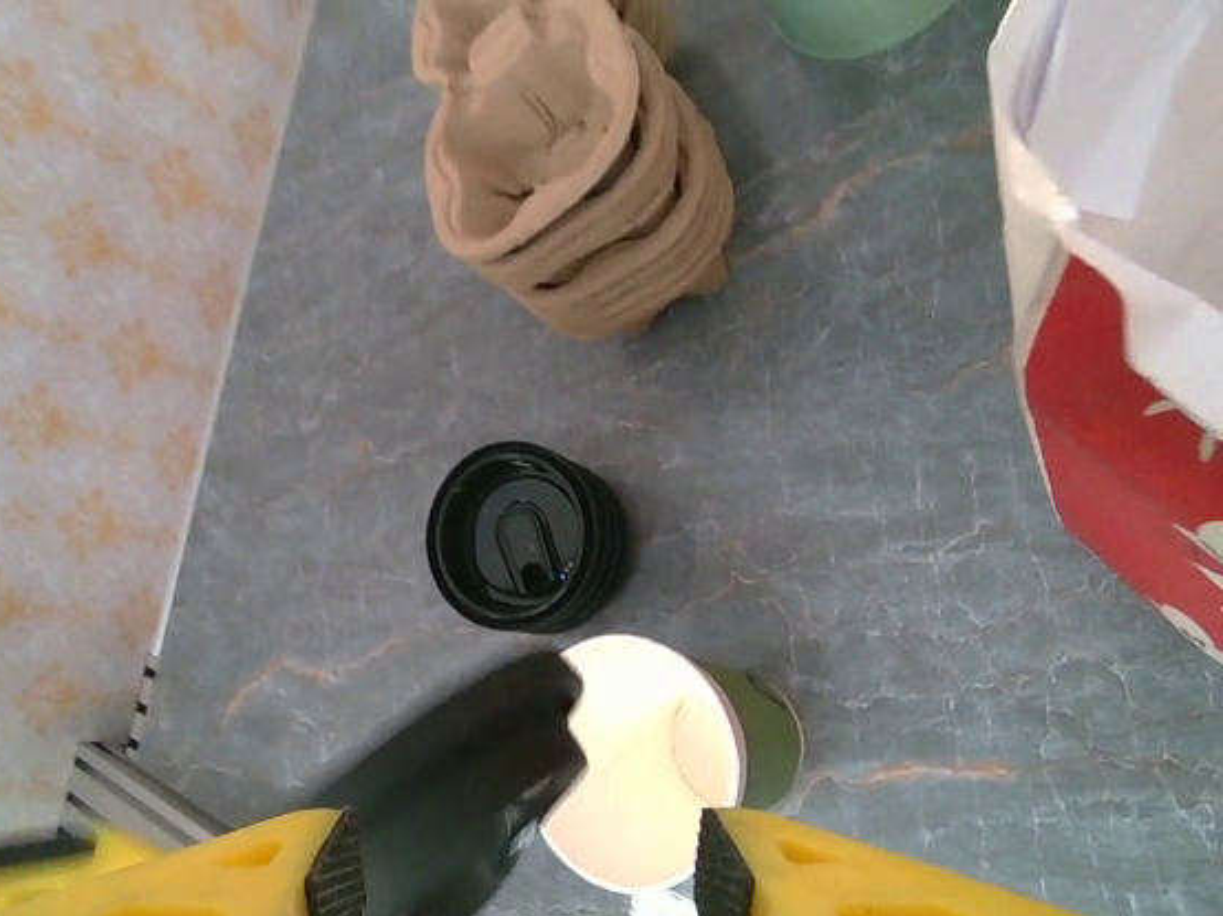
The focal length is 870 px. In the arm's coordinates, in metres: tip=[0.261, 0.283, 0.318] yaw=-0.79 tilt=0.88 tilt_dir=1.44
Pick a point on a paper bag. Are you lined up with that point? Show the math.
Paper bag: pixel (1107, 87)
Where the gripper would land if lowered vertically: (996, 741)
Error right in the picture ≈ 0.062 m
Error up in the picture ≈ 0.104 m
Picture right, in the arm's axes = (cos(yaw), sin(yaw)) = (cos(-0.79), sin(-0.79)) = (0.704, -0.710)
Picture up, in the arm's axes = (-sin(yaw), cos(yaw)) = (0.710, 0.704)
Move = error right × picture right + error up × picture up = 0.062 × (0.704, -0.710) + 0.104 × (0.710, 0.704) = (0.117, 0.029) m
Target = tip + move = (0.261, 0.283) + (0.117, 0.029) = (0.378, 0.312) m
Distance to move = √(0.117² + 0.029²) = 0.121 m
Lined up (within 0.02 m)? 0.121 ≥ 0.02, so no
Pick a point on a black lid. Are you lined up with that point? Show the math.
Black lid: pixel (528, 535)
Where the gripper would land if lowered vertically: (996, 741)
Error right in the picture ≈ -0.187 m
Error up in the picture ≈ 0.095 m
Picture right, in the arm's axes = (cos(yaw), sin(yaw)) = (cos(-0.79), sin(-0.79)) = (0.704, -0.710)
Picture up, in the arm's axes = (-sin(yaw), cos(yaw)) = (0.710, 0.704)
Move = error right × picture right + error up × picture up = -0.187 × (0.704, -0.710) + 0.095 × (0.710, 0.704) = (-0.064, 0.200) m
Target = tip + move = (0.261, 0.283) + (-0.064, 0.200) = (0.197, 0.483) m
Distance to move = √((-0.064)² + 0.200²) = 0.210 m
Lined up (within 0.02 m)? 0.210 ≥ 0.02, so no
